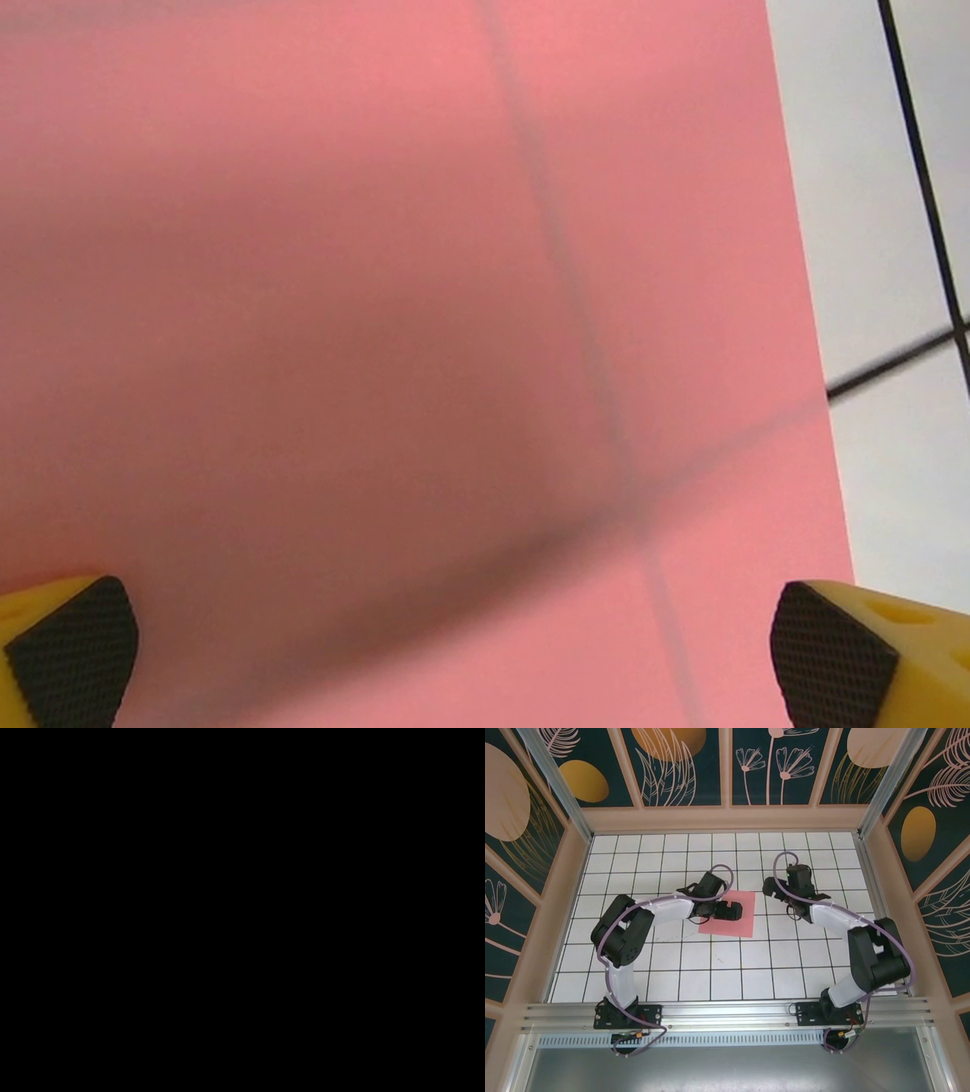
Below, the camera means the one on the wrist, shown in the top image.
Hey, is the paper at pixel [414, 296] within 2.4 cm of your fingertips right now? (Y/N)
N.
